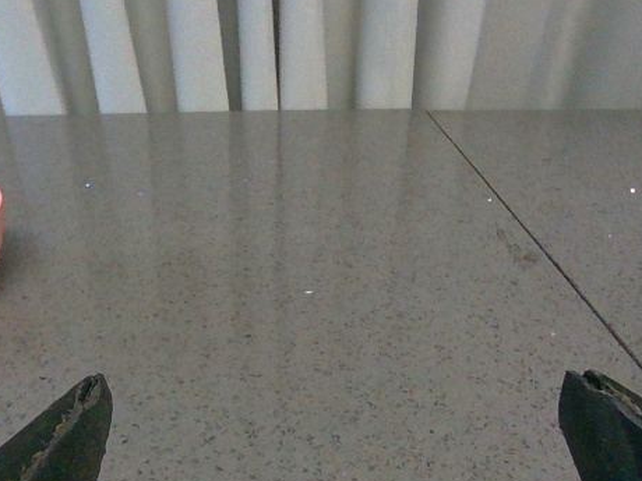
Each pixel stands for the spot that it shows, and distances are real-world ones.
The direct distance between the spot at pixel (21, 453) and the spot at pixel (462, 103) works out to 76 cm.
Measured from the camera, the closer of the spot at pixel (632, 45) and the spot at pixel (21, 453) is the spot at pixel (21, 453).
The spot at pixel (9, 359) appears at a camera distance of 28 cm.
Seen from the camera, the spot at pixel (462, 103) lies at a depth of 76 cm.
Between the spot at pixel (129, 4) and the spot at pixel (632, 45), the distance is 63 cm.
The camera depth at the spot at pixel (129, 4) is 67 cm.
